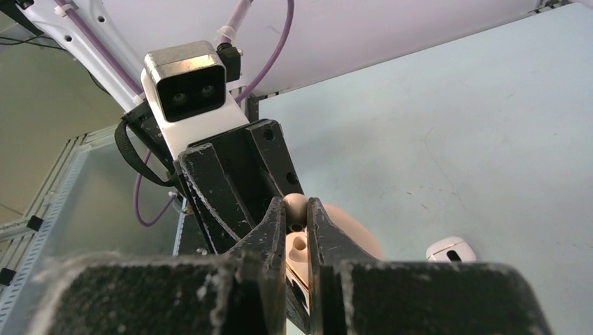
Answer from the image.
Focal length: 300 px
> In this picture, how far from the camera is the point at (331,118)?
roughly 61.7 cm
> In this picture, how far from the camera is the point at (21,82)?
roughly 120.6 cm
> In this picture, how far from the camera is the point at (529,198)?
roughly 40.5 cm
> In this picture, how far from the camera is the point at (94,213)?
roughly 65.1 cm
